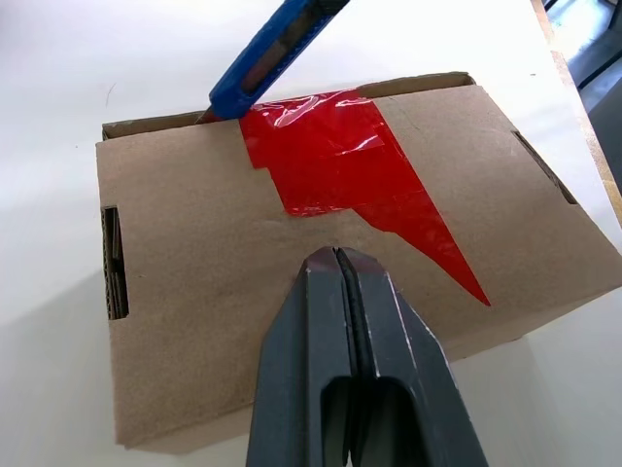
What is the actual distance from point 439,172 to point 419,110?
3.0cm

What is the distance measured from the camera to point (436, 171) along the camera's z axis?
12.7 centimetres

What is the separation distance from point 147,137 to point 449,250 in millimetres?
102

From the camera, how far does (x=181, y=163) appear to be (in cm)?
12.0

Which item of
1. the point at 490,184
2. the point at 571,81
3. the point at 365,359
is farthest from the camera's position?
the point at 571,81

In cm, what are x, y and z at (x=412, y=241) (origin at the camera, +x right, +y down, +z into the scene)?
(2.9, 0.2, 11.1)

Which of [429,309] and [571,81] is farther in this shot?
[571,81]

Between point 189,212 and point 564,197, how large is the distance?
11.9 cm

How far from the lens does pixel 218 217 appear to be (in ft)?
0.360

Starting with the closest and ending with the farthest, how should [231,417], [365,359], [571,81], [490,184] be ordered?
[365,359], [231,417], [490,184], [571,81]

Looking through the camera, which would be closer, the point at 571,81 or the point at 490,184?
the point at 490,184

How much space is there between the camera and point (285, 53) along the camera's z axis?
12.1 cm

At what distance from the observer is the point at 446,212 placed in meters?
0.118

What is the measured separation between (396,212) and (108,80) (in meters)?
0.208

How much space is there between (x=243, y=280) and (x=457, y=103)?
107 millimetres

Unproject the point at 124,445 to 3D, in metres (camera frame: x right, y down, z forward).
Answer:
(-0.038, 0.043, 0.077)

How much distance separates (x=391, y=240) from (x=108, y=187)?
0.085 meters

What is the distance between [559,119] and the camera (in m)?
0.243

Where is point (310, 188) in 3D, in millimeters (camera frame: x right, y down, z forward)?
(0, -14, 119)

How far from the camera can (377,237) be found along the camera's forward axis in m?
0.111

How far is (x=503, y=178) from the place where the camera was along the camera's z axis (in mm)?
127

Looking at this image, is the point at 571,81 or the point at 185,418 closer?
the point at 185,418

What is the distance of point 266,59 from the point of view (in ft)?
0.398
